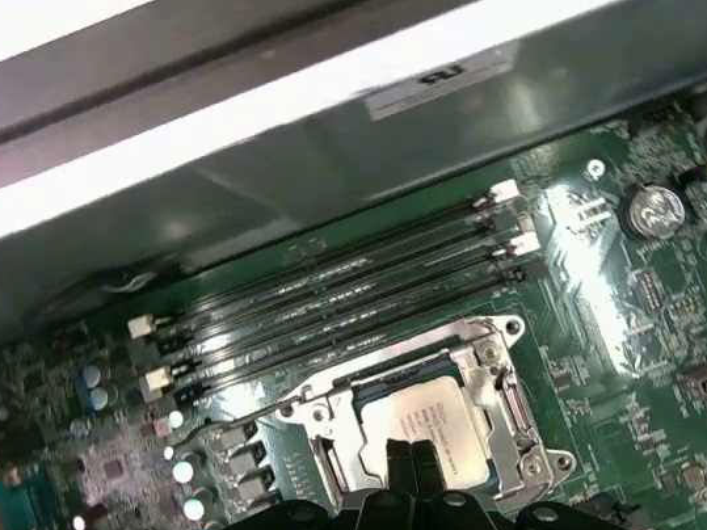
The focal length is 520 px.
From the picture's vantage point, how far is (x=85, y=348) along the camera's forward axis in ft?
0.708

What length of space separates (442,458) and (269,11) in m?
0.174

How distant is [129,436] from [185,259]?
0.256 feet

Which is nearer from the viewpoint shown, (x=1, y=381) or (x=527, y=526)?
(x=527, y=526)

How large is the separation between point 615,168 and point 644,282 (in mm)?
46

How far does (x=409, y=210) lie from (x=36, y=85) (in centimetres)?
15.6

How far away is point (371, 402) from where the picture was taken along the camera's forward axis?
19.6cm

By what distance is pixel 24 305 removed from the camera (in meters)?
0.170

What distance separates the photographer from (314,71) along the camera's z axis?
5.8 centimetres

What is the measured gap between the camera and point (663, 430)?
0.194 m

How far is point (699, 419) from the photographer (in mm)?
193

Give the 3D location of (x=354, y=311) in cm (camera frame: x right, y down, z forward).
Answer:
(0.1, 1.8, 20.4)

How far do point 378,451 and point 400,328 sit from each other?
1.85 inches

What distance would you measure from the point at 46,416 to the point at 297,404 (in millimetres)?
104

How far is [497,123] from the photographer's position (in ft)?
0.493

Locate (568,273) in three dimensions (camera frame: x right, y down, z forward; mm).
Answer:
(84, 3, 198)

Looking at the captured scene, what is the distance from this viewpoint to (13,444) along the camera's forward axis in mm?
202

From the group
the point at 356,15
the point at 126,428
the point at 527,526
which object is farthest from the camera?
the point at 126,428

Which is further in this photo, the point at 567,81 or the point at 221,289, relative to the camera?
the point at 221,289

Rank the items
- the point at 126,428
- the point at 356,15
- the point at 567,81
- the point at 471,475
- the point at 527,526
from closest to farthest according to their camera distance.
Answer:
the point at 356,15, the point at 527,526, the point at 567,81, the point at 471,475, the point at 126,428

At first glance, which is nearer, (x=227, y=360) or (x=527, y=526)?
(x=527, y=526)

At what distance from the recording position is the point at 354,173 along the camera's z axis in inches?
5.91

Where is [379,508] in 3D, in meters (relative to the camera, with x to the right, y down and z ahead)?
(0.005, 0.050, 0.106)
